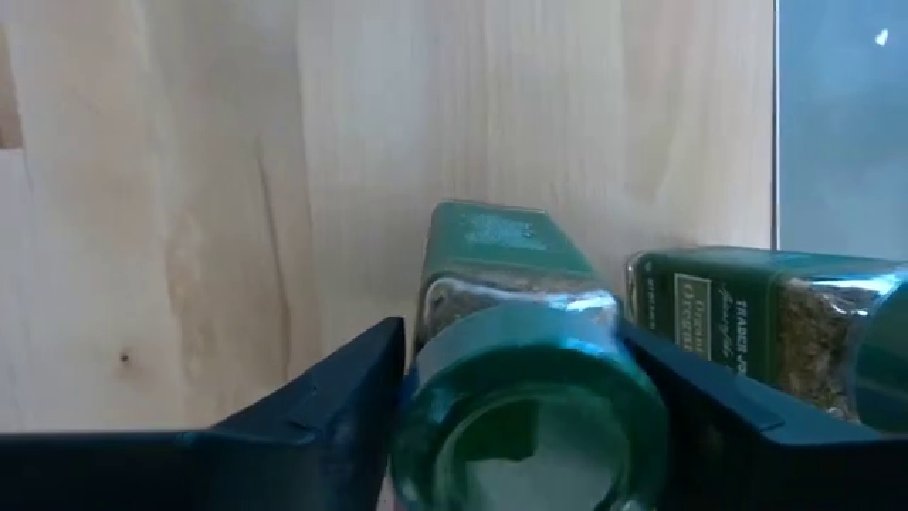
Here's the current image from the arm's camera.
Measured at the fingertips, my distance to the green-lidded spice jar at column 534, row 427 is 3.8cm.
